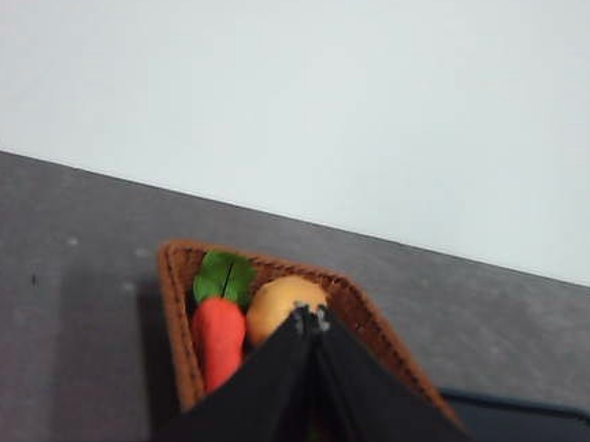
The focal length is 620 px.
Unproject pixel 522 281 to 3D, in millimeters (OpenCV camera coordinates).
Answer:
(369, 98, 1005)

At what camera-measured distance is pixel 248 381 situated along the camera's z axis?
97 millimetres

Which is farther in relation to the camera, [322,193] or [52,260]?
[322,193]

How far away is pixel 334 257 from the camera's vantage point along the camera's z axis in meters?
0.80

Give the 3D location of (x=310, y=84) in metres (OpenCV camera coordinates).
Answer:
(0.019, -0.175, 0.788)

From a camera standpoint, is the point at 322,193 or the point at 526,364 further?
the point at 322,193

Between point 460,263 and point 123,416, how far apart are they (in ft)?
2.22

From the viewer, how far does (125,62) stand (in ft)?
2.34

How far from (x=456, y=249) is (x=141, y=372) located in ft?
2.13

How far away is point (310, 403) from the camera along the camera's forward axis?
0.12 metres

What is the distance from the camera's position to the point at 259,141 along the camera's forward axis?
80.7 centimetres

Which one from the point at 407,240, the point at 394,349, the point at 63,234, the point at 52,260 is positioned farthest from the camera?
the point at 407,240

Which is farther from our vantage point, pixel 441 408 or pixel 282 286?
pixel 282 286

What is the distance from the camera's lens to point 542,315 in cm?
89.2

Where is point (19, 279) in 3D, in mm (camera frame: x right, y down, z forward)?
(-218, 46, 503)

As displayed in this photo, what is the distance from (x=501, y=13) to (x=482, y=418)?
0.53 m

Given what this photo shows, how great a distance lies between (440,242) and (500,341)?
0.819 feet

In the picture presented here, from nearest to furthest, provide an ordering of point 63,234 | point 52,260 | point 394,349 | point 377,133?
point 394,349 → point 52,260 → point 63,234 → point 377,133

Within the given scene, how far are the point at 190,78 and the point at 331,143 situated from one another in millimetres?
209

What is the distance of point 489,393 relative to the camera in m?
0.62

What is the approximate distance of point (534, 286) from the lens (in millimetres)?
1007

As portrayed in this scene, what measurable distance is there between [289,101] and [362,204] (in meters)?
0.20

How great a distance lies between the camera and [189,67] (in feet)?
2.41
